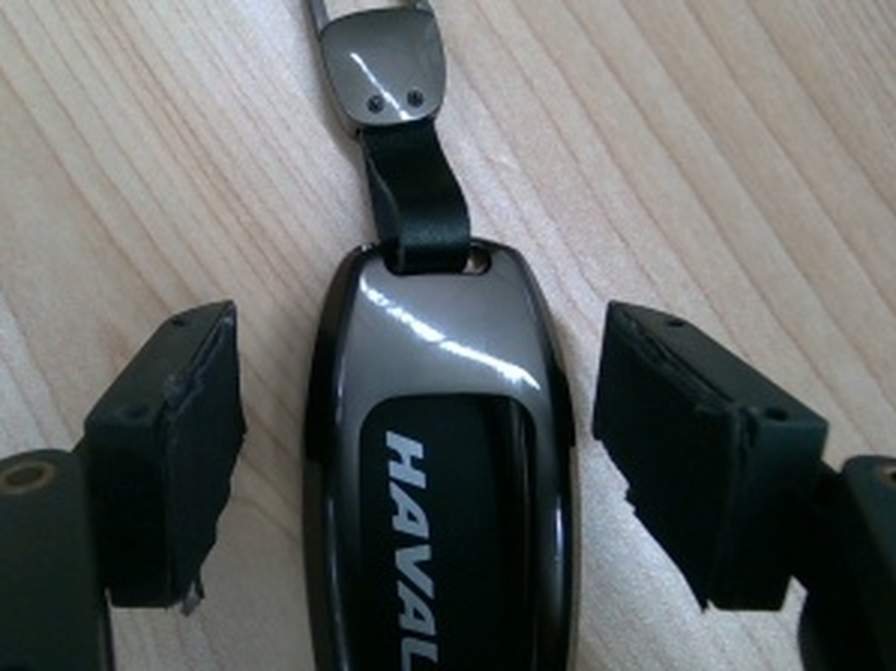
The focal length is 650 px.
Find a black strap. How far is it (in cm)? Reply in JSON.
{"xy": [415, 193], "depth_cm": 10.0}
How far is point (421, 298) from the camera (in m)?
0.097
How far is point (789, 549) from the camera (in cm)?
6.8
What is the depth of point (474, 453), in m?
0.100
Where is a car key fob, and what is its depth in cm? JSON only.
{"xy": [439, 423], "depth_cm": 9.9}
